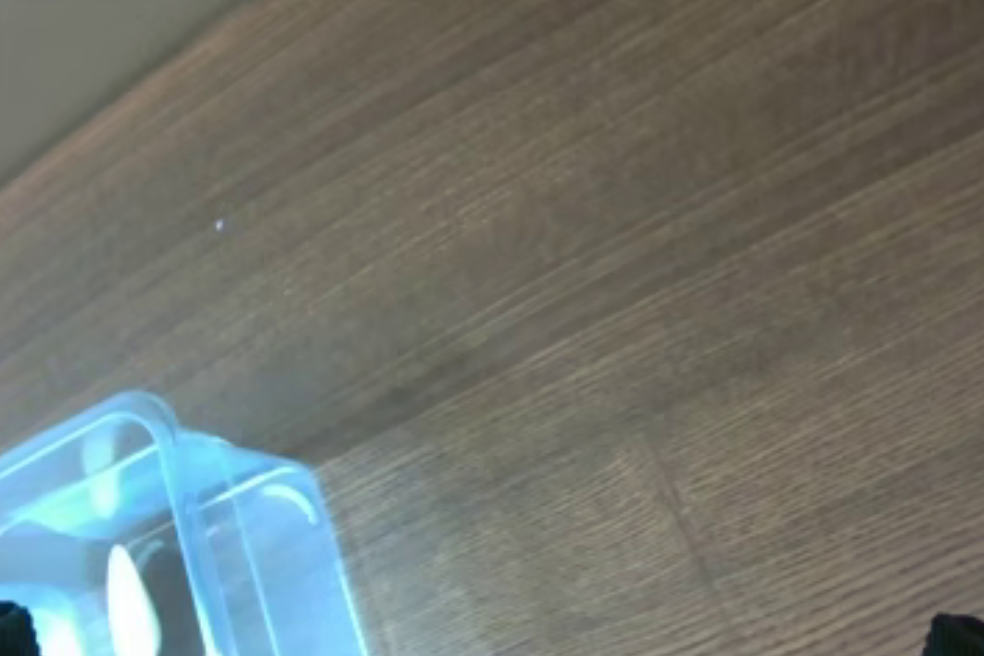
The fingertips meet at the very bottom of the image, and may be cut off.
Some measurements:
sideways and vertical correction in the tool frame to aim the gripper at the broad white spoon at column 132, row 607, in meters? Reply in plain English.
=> It's 0.148 m to the left and 0.196 m down.
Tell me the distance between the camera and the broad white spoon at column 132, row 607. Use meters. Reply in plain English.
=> It's roughly 0.380 m from the lens.
